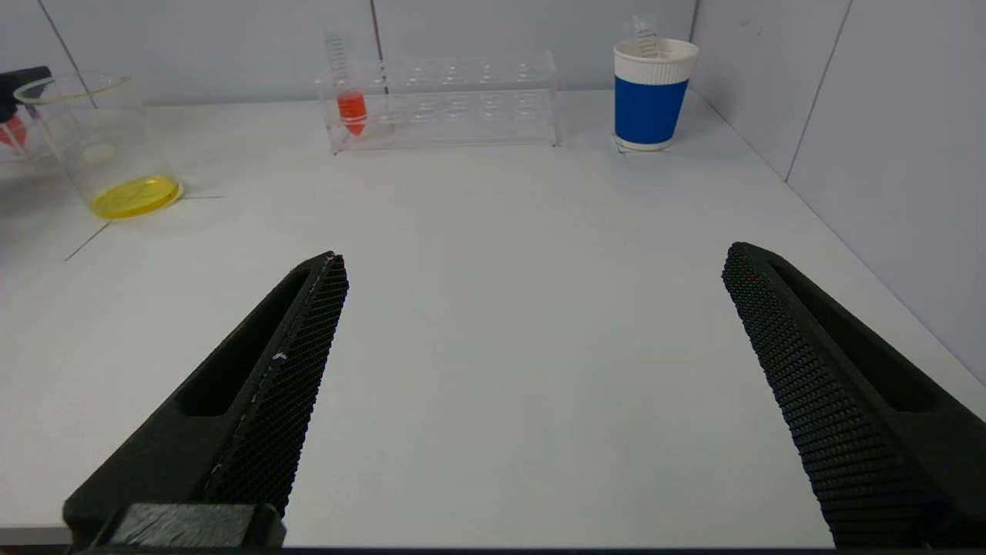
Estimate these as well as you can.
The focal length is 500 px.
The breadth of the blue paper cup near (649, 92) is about 64 mm.
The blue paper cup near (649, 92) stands 90 mm high.
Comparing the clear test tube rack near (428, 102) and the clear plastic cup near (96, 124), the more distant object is the clear test tube rack.
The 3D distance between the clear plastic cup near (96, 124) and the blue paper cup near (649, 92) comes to 461 mm.
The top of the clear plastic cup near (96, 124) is 105 mm above the table.
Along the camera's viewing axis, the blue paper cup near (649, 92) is 460 mm out.
